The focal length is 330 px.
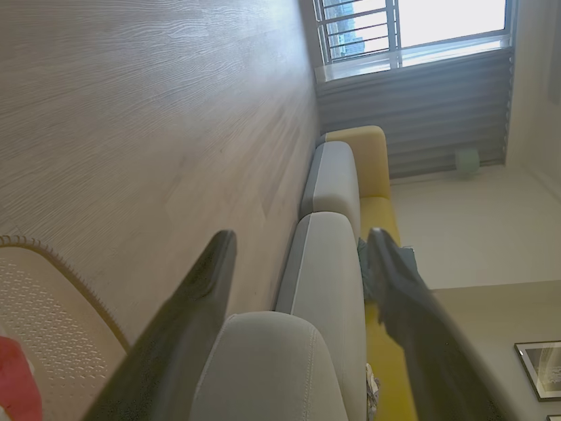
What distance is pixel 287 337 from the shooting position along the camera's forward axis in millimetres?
726

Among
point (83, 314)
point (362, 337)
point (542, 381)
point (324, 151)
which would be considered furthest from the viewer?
point (324, 151)

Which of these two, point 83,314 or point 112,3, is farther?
point 112,3

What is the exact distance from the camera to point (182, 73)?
968 millimetres

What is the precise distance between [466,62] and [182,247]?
11.483ft

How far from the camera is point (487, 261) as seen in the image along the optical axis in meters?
2.501

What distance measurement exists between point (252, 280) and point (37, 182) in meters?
0.857

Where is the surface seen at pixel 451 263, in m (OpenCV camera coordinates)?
(1.375, 0.433, 2.587)

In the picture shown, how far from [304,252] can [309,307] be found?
1.156ft

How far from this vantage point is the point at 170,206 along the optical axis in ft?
2.788

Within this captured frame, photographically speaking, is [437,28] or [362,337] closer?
[362,337]

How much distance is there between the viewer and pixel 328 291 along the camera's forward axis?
1408mm

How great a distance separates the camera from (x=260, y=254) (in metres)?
1.402

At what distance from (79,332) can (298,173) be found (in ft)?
6.190

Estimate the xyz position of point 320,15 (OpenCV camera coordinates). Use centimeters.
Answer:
(40.1, -199.0, 329.1)

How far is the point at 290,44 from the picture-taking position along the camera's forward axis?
247.2cm

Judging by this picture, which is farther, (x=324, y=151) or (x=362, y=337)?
(x=324, y=151)

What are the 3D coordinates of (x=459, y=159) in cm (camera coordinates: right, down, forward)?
(200.9, -57.6, 356.3)

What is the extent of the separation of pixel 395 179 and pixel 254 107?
286.4 centimetres

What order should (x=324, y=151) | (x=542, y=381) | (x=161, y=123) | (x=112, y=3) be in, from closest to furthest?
1. (x=112, y=3)
2. (x=161, y=123)
3. (x=542, y=381)
4. (x=324, y=151)

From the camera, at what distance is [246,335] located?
2.467 ft

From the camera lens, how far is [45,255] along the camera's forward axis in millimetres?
376

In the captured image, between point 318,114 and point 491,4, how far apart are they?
6.522ft
